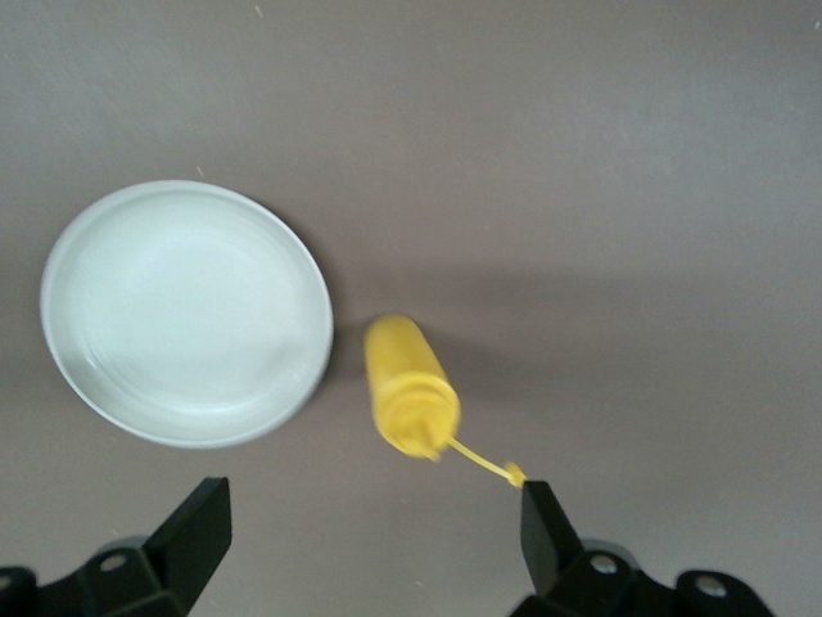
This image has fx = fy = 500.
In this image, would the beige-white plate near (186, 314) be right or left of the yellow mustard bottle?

Left

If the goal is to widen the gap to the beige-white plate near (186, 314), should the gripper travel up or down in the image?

Down

